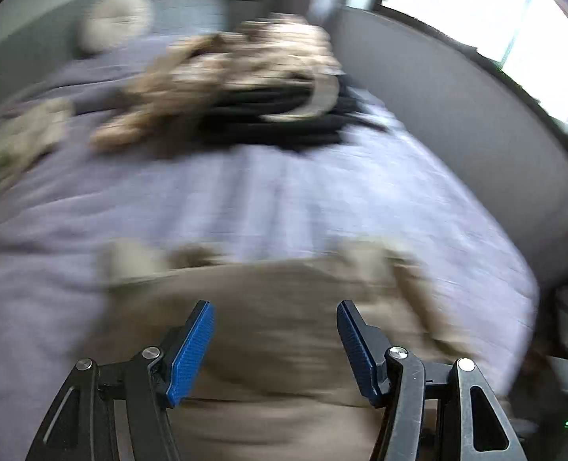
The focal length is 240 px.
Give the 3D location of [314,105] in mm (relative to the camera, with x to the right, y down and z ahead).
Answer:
(90, -361, 633)

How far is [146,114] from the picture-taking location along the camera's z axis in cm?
51.0

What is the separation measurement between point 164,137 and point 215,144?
0.152 m

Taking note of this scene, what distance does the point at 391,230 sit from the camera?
49.2cm

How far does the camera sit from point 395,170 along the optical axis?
2.073ft

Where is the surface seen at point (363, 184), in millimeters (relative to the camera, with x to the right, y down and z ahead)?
(195, -114, 567)

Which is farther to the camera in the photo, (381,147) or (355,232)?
(381,147)

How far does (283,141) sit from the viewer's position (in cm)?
57.3

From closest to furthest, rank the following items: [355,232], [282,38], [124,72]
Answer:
[355,232] → [282,38] → [124,72]

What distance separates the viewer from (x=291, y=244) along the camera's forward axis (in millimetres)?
410

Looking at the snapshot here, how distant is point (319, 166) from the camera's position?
0.571 meters

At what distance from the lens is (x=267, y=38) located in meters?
0.549

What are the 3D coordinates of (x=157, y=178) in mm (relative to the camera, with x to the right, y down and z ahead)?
(-270, -115, 466)

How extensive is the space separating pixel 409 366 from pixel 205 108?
57.6 cm

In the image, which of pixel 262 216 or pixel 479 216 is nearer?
pixel 262 216

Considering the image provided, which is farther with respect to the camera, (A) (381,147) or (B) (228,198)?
(A) (381,147)

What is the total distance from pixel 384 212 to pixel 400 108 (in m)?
0.724

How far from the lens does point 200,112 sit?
495 millimetres

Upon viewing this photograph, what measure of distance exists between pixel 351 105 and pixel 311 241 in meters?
0.580

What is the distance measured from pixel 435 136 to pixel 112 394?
3.672ft

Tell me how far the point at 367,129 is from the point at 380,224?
0.419 metres

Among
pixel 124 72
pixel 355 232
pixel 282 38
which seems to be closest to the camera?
pixel 355 232

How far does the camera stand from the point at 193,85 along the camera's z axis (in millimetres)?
466
